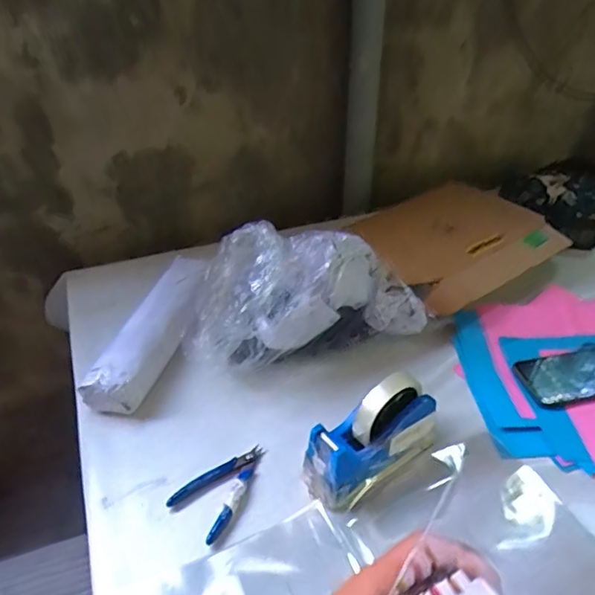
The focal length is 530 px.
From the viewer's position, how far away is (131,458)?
0.63 metres

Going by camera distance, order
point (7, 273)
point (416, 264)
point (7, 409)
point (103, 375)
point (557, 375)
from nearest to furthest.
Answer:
1. point (103, 375)
2. point (557, 375)
3. point (416, 264)
4. point (7, 273)
5. point (7, 409)

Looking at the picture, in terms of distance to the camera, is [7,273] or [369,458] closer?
[369,458]

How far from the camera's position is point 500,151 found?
123.4cm

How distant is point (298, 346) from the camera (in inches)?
27.73

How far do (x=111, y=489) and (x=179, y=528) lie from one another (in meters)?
0.10

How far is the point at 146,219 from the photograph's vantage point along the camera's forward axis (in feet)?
3.32

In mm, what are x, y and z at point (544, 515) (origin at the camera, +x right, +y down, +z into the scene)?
(266, 234, 569)

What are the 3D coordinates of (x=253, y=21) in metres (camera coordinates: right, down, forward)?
(-0.077, -0.487, 0.933)

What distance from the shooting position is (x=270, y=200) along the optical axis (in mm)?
1138

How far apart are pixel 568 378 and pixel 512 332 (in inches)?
3.96

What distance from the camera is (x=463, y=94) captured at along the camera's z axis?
112.0 centimetres

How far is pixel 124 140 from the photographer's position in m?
1.06

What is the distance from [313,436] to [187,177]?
0.60 m

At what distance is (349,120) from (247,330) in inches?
22.16

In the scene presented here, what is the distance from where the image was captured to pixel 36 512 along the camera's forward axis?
4.123 ft

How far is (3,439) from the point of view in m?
1.18

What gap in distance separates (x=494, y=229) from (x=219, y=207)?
53.1 centimetres

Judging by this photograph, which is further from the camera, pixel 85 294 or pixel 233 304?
pixel 85 294

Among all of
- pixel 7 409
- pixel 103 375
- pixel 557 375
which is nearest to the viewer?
pixel 103 375

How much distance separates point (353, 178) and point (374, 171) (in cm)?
7.6

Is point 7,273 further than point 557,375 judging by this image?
Yes

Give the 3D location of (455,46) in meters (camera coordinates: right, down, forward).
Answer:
(0.317, -0.503, 1.060)
